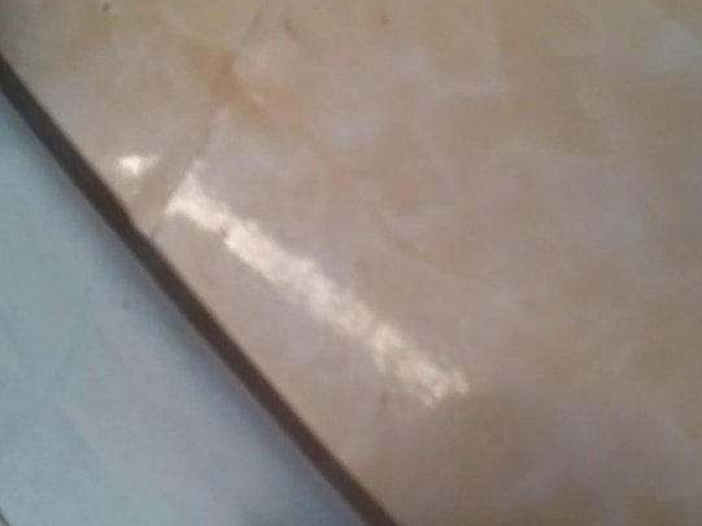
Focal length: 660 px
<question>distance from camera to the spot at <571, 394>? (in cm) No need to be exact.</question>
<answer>~9 centimetres</answer>
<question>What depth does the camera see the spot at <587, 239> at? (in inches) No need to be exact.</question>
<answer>~3 inches</answer>
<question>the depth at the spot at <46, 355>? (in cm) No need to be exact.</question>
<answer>~12 centimetres</answer>
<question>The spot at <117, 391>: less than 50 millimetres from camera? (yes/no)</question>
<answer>No</answer>
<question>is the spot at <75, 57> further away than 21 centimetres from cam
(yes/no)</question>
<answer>No</answer>
